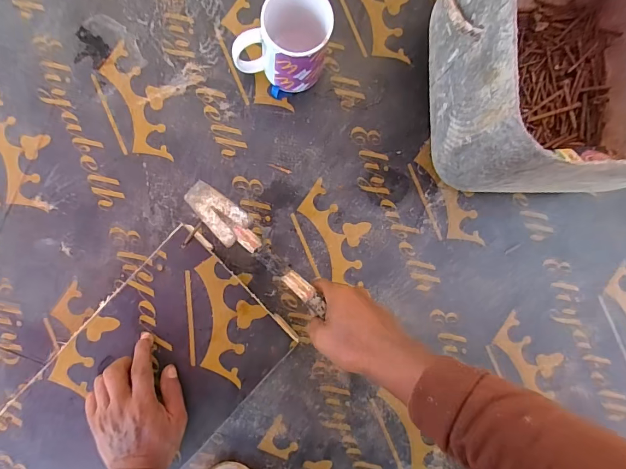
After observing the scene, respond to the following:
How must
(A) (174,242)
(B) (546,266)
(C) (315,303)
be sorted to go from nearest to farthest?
1. (C) (315,303)
2. (A) (174,242)
3. (B) (546,266)

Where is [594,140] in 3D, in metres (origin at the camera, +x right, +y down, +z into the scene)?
(0.388, -0.130, 0.564)

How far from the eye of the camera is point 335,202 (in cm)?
53.3

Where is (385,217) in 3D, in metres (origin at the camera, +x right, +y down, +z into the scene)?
(0.099, -0.023, 0.541)

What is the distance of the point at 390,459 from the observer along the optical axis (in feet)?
1.689

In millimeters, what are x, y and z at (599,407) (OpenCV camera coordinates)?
(403, 246, 557)

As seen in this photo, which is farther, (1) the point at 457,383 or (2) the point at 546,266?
(2) the point at 546,266

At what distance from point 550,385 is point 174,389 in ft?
1.682

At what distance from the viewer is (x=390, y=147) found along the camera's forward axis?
1.804 ft

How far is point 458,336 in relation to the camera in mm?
541

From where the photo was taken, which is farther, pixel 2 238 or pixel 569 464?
pixel 2 238

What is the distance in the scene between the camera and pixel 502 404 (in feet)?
0.962

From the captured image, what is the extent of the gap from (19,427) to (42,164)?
332 millimetres

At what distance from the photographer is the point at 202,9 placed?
0.533 metres

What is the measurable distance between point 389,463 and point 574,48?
62.3 centimetres

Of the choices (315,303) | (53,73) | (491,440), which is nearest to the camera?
(491,440)

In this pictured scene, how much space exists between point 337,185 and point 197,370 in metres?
0.302

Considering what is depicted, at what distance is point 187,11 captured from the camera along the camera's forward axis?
0.532 metres

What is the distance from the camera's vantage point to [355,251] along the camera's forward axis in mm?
531

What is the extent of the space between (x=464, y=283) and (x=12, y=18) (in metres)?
0.715

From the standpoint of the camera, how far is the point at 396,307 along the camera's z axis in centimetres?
53.1

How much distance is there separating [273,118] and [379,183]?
17.2 centimetres

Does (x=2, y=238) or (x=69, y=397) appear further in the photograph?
(x=2, y=238)
